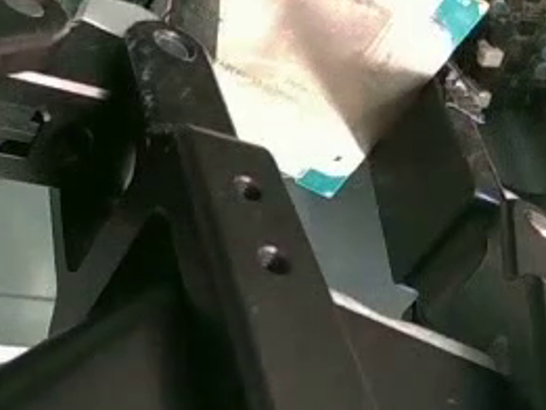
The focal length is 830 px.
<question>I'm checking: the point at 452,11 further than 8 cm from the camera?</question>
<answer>Yes.</answer>
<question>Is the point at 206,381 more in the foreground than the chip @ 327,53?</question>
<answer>Yes.</answer>
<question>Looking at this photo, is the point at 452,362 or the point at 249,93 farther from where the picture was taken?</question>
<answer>point at 249,93</answer>
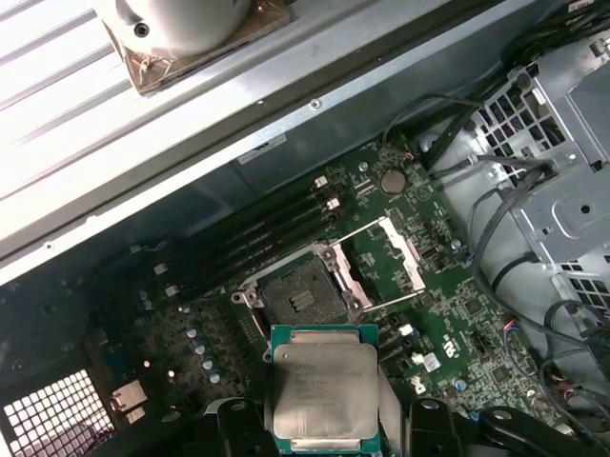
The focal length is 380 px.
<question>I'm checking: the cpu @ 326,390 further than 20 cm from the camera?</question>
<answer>No.</answer>
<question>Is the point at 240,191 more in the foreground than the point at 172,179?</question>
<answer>No.</answer>
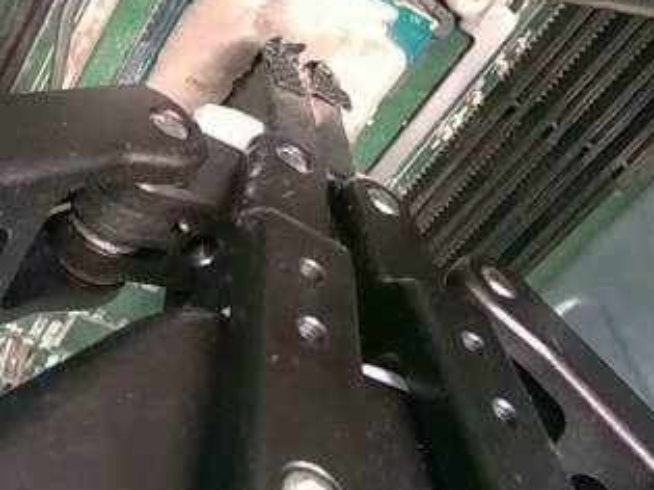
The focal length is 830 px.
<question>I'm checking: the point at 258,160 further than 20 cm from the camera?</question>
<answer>No.</answer>
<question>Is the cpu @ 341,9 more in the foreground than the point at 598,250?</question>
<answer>Yes.</answer>
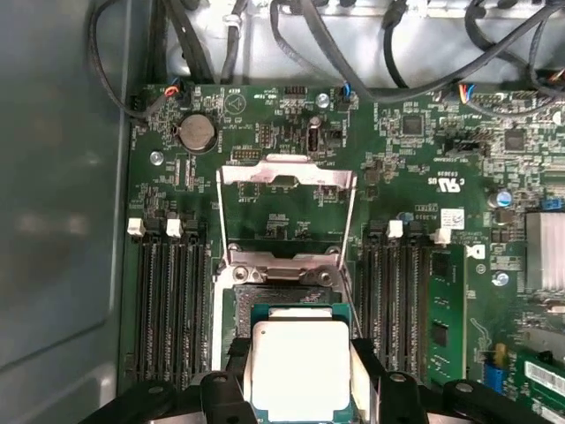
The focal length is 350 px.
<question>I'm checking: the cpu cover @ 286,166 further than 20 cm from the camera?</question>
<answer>No.</answer>
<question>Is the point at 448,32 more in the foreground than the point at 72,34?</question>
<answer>No.</answer>
